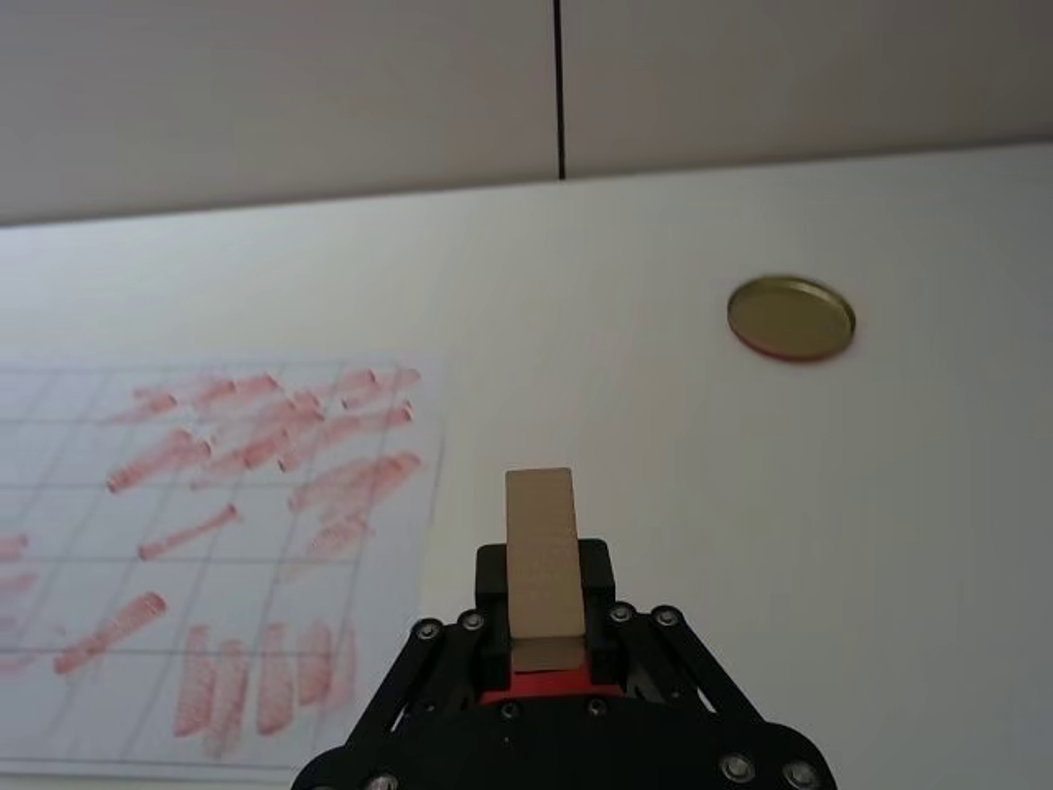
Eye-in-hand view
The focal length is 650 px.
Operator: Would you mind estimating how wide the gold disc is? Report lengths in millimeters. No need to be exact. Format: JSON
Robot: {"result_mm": 66}
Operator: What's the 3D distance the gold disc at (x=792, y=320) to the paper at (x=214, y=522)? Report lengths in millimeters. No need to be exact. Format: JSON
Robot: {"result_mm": 308}
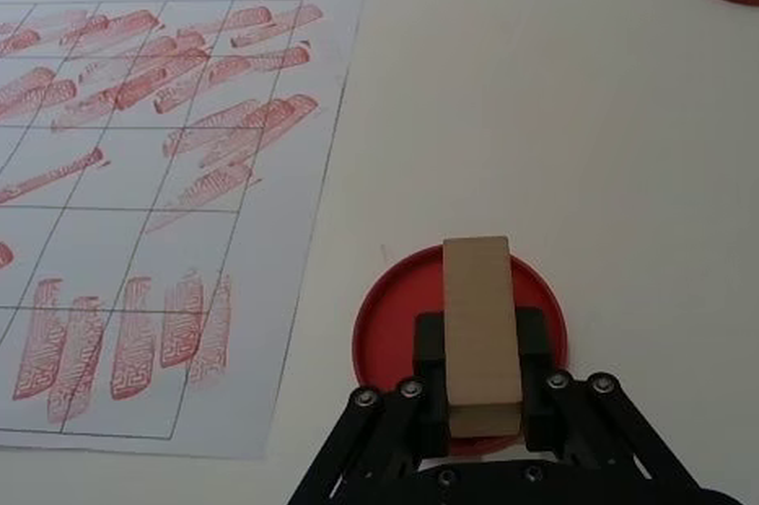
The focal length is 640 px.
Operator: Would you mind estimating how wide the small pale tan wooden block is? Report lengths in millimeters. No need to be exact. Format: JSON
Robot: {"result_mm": 17}
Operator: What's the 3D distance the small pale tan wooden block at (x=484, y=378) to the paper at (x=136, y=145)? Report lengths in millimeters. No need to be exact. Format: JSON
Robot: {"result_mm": 179}
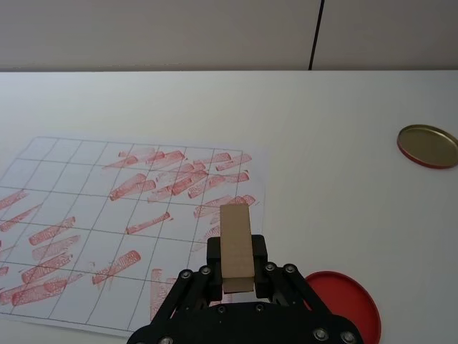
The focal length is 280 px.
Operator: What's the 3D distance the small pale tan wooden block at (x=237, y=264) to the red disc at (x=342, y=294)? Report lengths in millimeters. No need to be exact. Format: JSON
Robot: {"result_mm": 120}
